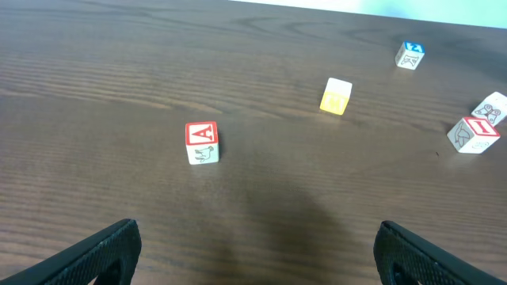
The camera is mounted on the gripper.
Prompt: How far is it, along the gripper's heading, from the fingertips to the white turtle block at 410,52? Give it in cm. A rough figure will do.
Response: about 35 cm

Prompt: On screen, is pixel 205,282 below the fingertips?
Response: yes

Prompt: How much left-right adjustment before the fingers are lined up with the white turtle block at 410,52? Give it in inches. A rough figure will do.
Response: right 10 in

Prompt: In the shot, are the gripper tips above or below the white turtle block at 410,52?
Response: below

